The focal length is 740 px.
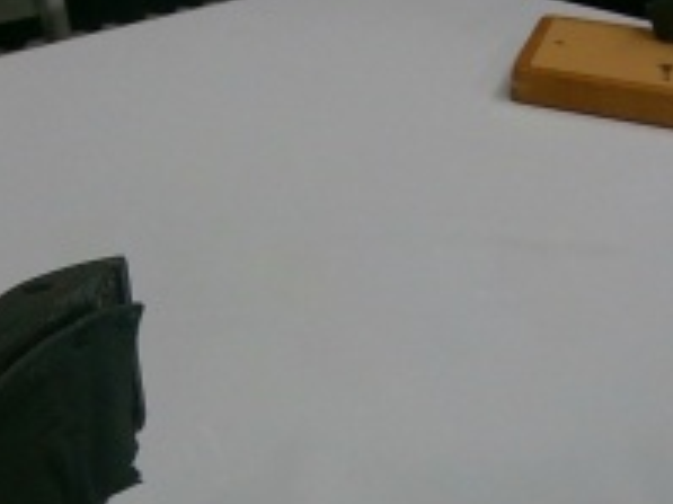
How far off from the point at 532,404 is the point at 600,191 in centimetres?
15.0

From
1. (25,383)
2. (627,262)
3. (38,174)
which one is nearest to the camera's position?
(25,383)

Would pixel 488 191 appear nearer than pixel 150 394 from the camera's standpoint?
No

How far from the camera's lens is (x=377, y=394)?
226mm

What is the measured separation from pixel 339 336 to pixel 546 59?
0.253 metres

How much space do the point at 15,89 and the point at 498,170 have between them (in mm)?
274

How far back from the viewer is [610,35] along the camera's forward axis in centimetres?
46.5

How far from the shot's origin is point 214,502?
0.195 m

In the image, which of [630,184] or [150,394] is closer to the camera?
[150,394]

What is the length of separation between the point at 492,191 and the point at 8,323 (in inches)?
11.00

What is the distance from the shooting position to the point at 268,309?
0.861 feet

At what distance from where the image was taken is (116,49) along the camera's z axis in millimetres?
493

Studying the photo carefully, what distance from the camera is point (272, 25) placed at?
0.539 meters

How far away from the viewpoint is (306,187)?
33.6 centimetres

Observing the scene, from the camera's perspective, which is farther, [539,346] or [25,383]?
[539,346]

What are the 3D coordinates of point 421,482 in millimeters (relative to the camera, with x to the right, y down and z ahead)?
(23, 63, 197)

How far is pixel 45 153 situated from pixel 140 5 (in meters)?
1.730

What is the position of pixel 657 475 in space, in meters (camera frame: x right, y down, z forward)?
(0.090, 0.063, 0.195)

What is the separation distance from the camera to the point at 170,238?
0.303 metres

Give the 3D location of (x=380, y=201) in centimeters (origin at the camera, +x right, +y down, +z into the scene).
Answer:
(2.0, -2.2, 32.6)

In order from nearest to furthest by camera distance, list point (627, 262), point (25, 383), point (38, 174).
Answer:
point (25, 383), point (627, 262), point (38, 174)

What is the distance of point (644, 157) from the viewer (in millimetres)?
362

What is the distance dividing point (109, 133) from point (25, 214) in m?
0.081
